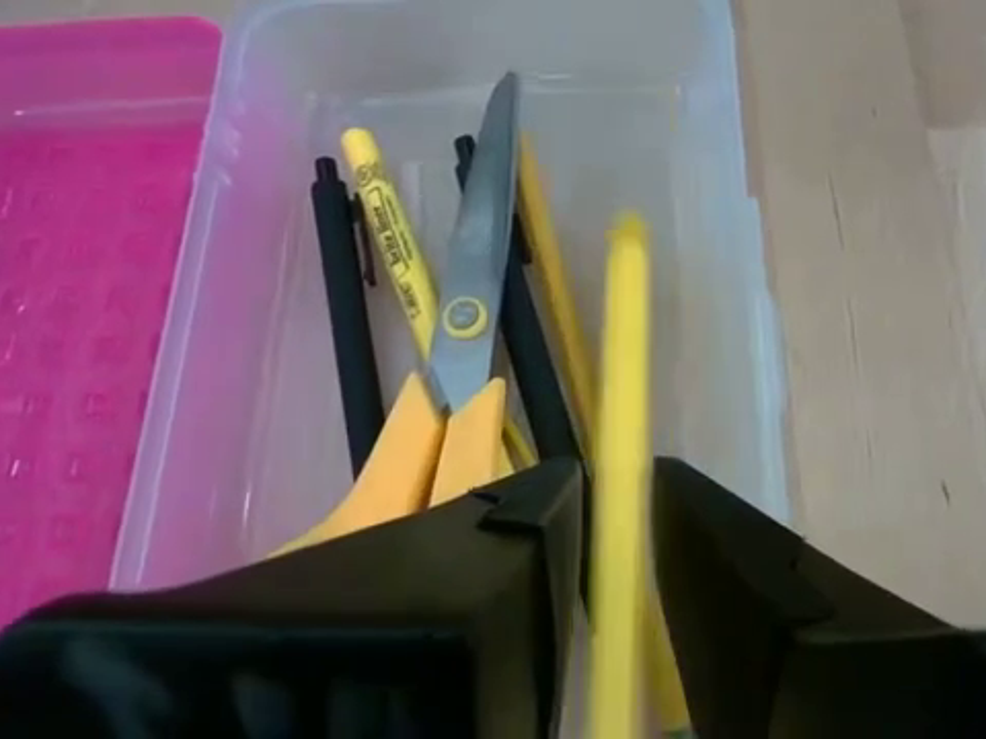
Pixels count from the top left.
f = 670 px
Find: distance between gripper tips and the scissors. 5.4 centimeters.
